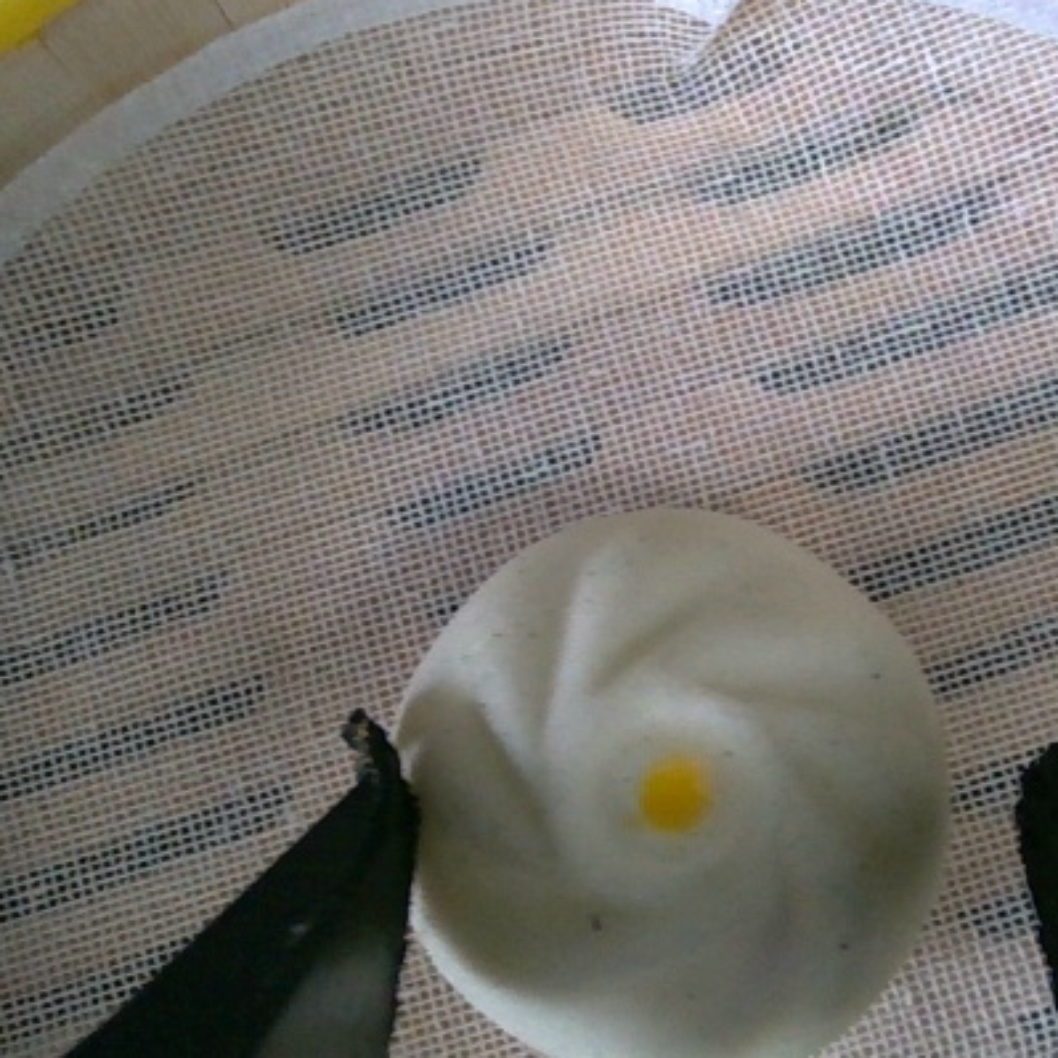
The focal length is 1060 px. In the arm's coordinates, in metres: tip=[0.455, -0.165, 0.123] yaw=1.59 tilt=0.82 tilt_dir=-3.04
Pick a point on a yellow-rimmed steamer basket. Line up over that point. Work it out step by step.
Yellow-rimmed steamer basket: at (881, 247)
Spot straight below the gripper: (703, 798)
Offset right in the image: about 0.022 m
Offset up in the image: about 0.069 m
Image right, in the arm's axes = (cos(yaw), sin(yaw)) = (cos(1.59), sin(1.59)) = (-0.019, 1.000)
Image up, in the arm's axes = (-sin(yaw), cos(yaw)) = (-1.000, -0.019)
Move = offset right * image right + offset up * image up = 0.022 * (-0.019, 1.000) + 0.069 * (-1.000, -0.019) = (-0.069, 0.021) m
Target = tip + move = (0.455, -0.165) + (-0.069, 0.021) = (0.386, -0.144) m
Distance to move = sqrt((-0.069)^2 + 0.021^2) = 0.072 m
Already lined up (within 0.02 m)? 0.072 >= 0.02, so no
